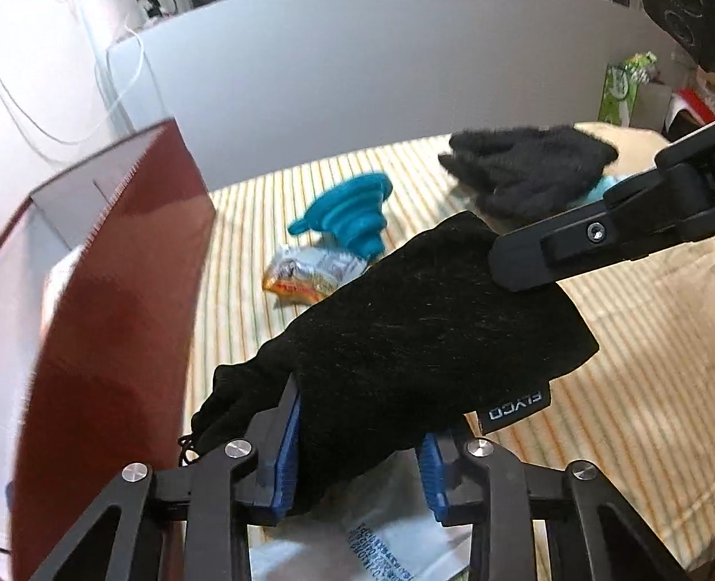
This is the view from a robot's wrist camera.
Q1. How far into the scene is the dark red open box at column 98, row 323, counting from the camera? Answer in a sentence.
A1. From the viewpoint of this photo, the dark red open box at column 98, row 323 is 0.123 metres away.

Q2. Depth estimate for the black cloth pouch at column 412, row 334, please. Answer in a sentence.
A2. The picture puts the black cloth pouch at column 412, row 334 at a depth of 0.101 metres.

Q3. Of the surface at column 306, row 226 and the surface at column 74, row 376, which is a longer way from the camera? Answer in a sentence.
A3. In this photo, of the surface at column 306, row 226 and the surface at column 74, row 376, the more distant one is the surface at column 306, row 226.

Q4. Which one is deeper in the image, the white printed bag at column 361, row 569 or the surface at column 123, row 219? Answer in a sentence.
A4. Checking the surface at column 123, row 219 against the white printed bag at column 361, row 569, the farther from the camera turns out to be the surface at column 123, row 219.

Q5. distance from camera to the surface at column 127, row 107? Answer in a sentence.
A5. Seen from the camera, the surface at column 127, row 107 lies at a depth of 0.496 metres.

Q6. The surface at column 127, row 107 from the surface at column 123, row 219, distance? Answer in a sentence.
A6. The direct distance between the surface at column 127, row 107 and the surface at column 123, row 219 works out to 0.555 metres.

